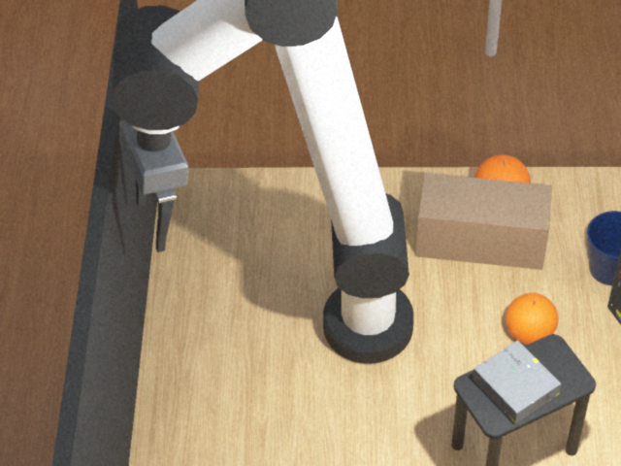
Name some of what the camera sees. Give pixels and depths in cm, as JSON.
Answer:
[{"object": "box", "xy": [516, 382], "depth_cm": 179.8}]

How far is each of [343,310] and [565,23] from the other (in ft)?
5.796

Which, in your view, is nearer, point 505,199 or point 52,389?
point 505,199

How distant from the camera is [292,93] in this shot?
1.678 m

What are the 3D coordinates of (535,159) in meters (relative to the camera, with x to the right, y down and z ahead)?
(0.508, -0.166, 3.301)

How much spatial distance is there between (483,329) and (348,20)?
1.675m

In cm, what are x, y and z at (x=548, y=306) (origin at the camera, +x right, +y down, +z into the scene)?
(32.9, 10.1, 201.7)

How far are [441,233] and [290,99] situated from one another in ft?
4.562

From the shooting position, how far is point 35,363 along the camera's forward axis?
117.41 inches

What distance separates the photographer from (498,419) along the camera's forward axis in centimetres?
179.5

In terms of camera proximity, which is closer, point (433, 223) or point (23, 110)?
point (433, 223)

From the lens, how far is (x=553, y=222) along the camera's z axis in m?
2.191

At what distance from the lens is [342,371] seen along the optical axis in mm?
2032

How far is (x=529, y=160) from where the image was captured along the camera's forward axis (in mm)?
3300

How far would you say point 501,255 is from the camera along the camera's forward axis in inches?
83.59

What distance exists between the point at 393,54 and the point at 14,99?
91.2cm

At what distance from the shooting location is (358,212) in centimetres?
182.0

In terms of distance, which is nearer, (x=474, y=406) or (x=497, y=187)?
(x=474, y=406)
